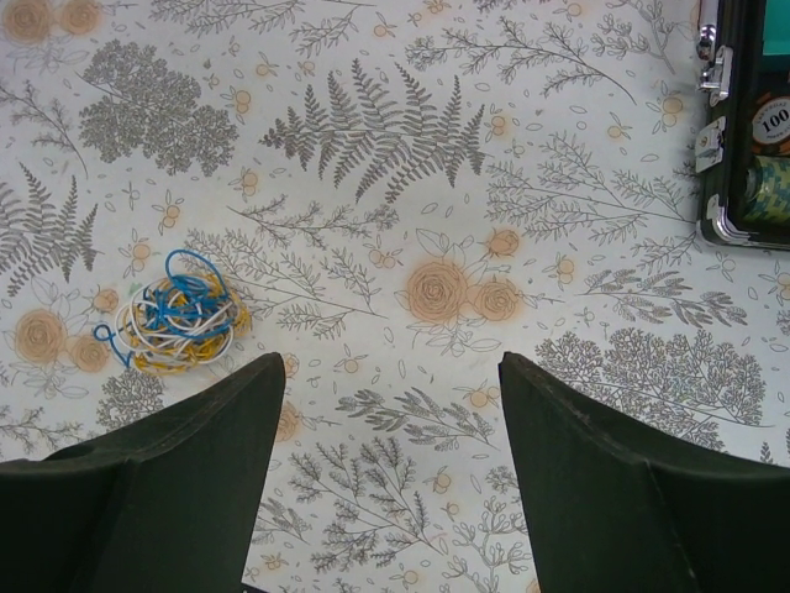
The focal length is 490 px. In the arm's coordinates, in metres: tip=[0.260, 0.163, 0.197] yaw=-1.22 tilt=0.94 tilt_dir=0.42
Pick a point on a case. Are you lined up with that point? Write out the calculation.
Case: pixel (748, 136)
Going straight down, the gripper lands at: (416, 347)
Gap right in the picture ≈ 0.195 m
Gap up in the picture ≈ 0.126 m
Picture right, in the arm's axes = (cos(yaw), sin(yaw)) = (cos(-1.22), sin(-1.22)) = (0.344, -0.939)
Picture up, in the arm's axes = (-sin(yaw), cos(yaw)) = (0.939, 0.344)
Move = gap right × picture right + gap up × picture up = 0.195 × (0.344, -0.939) + 0.126 × (0.939, 0.344) = (0.185, -0.140) m
New position = tip + move = (0.260, 0.163) + (0.185, -0.140) = (0.445, 0.023) m
Distance to move = √(0.185² + (-0.140)²) = 0.232 m
Lined up (within 0.02 m)? 0.232 ≥ 0.02, so no
